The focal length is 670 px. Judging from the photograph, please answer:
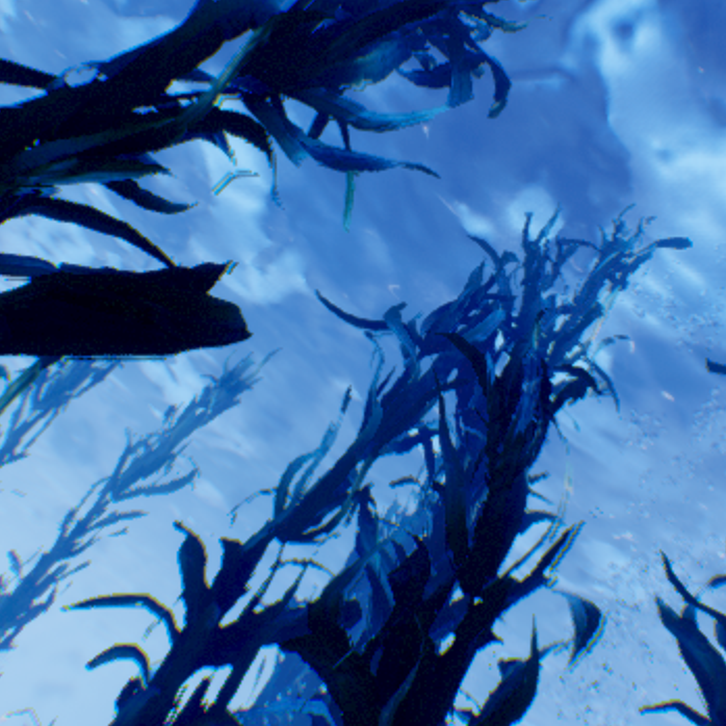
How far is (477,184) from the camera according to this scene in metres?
10.9

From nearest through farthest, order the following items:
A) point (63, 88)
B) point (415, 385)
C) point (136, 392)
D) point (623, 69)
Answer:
1. point (63, 88)
2. point (415, 385)
3. point (623, 69)
4. point (136, 392)

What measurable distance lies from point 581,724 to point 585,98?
24.1 m

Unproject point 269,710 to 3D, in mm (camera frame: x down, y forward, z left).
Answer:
(1109, 2424, 285)

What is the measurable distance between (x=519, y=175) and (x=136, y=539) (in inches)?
1278

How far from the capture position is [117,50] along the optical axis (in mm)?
12868

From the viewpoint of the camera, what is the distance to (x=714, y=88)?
7.86 metres

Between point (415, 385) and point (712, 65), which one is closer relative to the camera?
point (415, 385)

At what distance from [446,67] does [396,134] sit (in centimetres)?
826

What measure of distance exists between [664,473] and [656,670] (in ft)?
30.4

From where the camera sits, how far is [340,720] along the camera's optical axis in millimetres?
3407

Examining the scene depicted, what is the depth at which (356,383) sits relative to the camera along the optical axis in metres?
17.0

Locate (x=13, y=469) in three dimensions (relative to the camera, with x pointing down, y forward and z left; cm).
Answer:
(523, 3930, 1844)

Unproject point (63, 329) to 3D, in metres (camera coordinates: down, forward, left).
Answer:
(-0.11, 1.86, 0.78)

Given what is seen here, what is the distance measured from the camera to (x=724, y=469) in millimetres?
12760

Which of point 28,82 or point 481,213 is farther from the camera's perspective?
point 481,213

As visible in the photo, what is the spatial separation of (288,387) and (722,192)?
41.5 feet

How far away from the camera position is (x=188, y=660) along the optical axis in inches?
115

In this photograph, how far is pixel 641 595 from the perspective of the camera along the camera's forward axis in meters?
17.5

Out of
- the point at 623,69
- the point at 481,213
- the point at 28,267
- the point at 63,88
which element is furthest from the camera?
the point at 481,213

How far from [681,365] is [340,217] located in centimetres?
699

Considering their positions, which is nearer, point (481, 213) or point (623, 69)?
point (623, 69)

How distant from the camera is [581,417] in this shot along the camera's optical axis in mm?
13756
